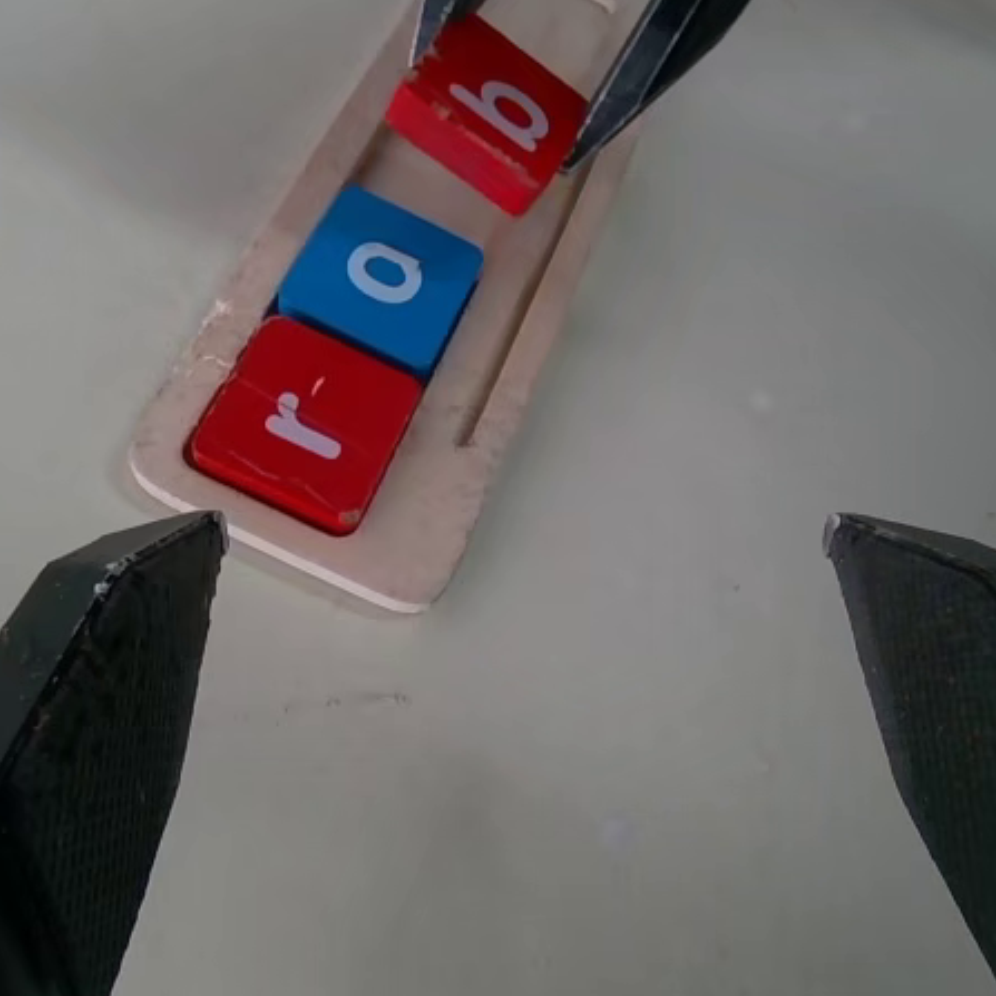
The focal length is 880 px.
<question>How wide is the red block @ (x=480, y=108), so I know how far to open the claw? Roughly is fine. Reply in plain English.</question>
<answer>Looks like 3 centimetres.</answer>
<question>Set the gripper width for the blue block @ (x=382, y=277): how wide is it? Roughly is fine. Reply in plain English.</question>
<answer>Best guess: 3 centimetres.</answer>
